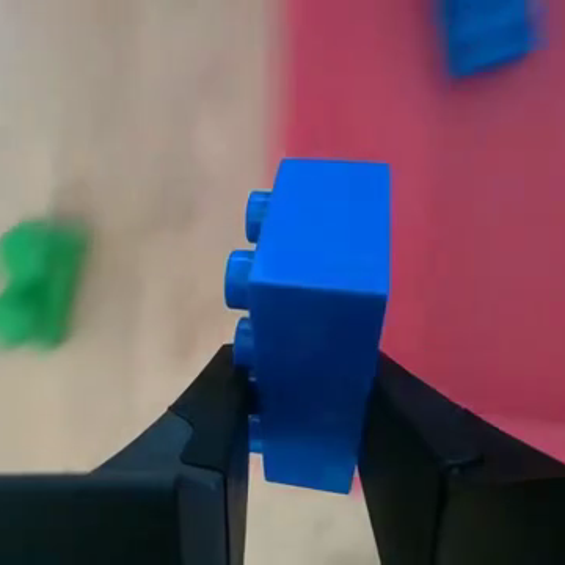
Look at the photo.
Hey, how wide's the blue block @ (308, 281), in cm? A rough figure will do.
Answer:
2 centimeters
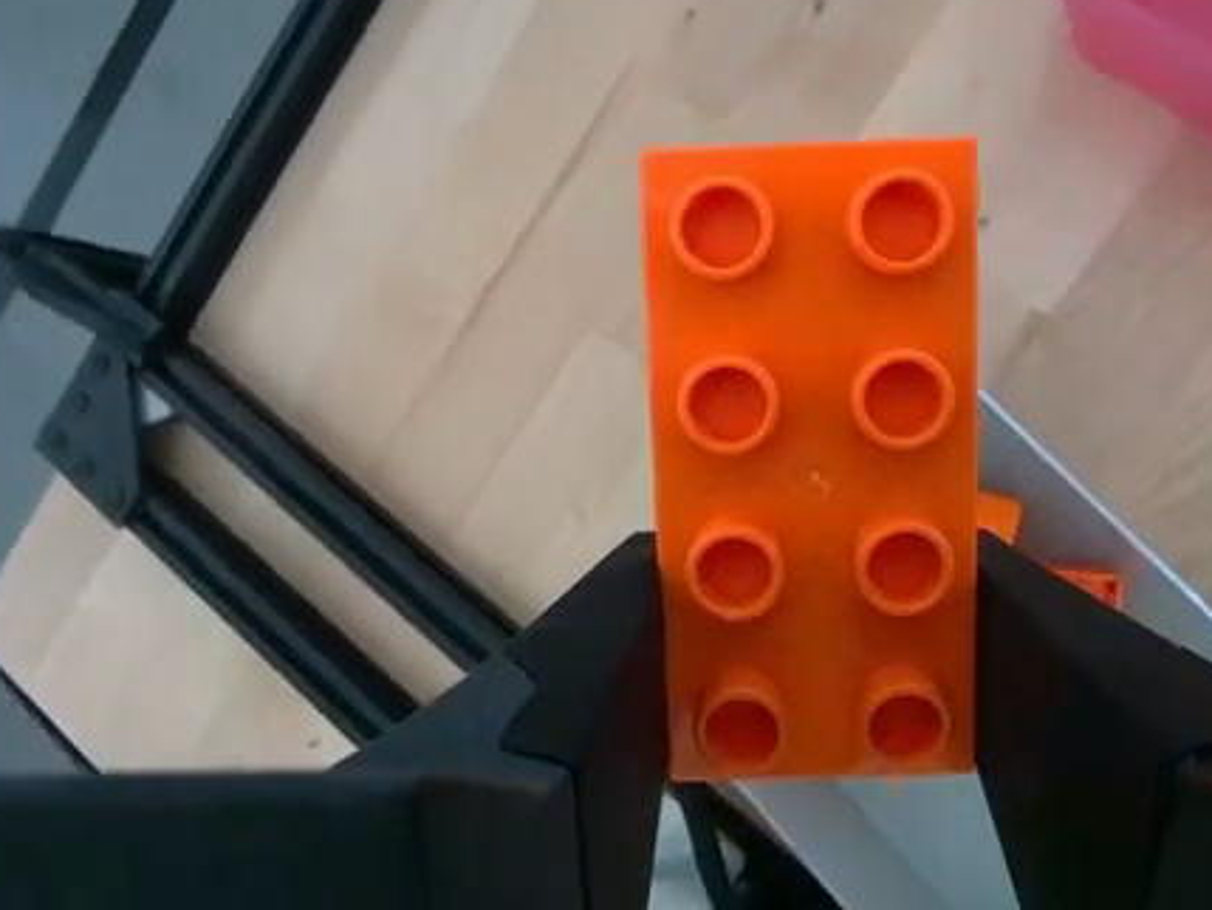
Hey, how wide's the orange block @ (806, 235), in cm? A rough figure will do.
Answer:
3 centimeters
